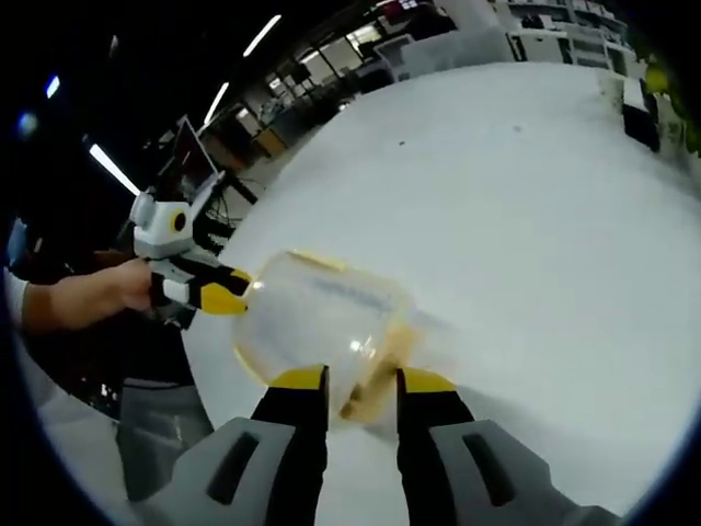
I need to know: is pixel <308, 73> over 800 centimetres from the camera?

no

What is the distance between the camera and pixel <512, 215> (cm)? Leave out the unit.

19.4

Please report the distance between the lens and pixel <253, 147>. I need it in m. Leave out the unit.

4.864

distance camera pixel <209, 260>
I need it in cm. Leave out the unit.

25.4

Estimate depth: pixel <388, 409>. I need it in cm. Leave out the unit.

16.2

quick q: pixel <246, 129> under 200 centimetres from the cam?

no

